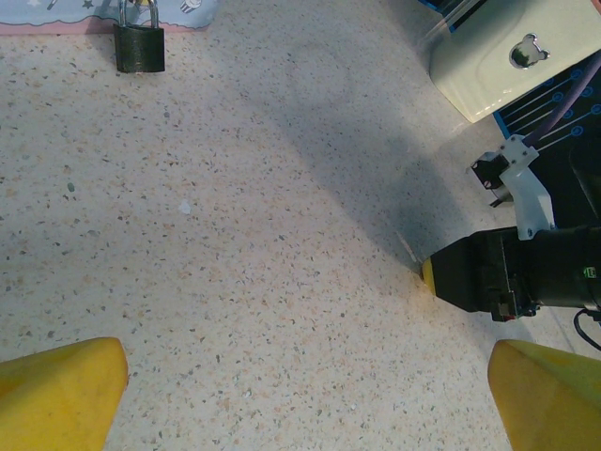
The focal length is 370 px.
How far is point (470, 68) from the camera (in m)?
0.54
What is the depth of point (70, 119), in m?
0.21
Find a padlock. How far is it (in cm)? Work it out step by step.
Position in the image: (139, 45)
Endpoints: (115, 36), (163, 35)
Size in the image = √((163 - 115)² + (36 - 35)²) = 48 px
Physical size ≈ 3.1 cm
Depth = focal length · physical size / size in the image = 370 · 3.1 / 48 = 23.9 cm
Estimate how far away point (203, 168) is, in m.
0.25
